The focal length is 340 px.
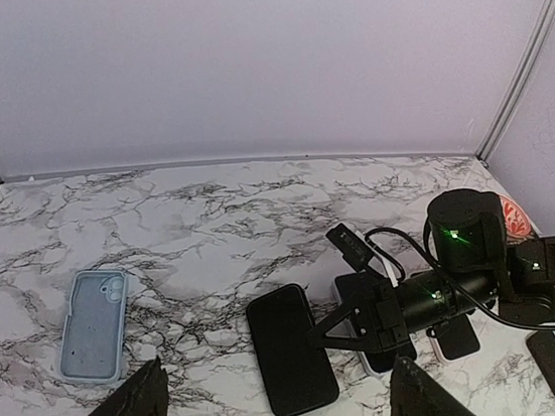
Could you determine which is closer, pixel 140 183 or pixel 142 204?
pixel 142 204

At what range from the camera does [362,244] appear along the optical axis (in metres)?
0.351

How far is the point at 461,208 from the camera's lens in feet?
0.902

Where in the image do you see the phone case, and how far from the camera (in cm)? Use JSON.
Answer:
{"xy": [95, 324], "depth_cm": 35.9}

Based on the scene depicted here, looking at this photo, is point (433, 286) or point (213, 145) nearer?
point (433, 286)

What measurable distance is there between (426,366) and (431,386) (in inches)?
15.01

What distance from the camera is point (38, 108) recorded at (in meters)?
0.466

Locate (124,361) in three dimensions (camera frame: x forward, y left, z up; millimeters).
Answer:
(338, 176, -177)

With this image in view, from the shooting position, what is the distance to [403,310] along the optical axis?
1.002ft

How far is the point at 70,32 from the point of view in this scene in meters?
0.406

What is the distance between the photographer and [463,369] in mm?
379

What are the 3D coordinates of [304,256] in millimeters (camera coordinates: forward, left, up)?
(489, -39, -70)

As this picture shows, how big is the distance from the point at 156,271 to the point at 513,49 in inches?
35.14

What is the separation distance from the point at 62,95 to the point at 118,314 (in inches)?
14.58

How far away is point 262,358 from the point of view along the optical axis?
1.177 ft

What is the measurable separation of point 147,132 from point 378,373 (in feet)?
1.723

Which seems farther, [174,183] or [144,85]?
[174,183]

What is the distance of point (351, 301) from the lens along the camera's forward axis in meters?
0.328
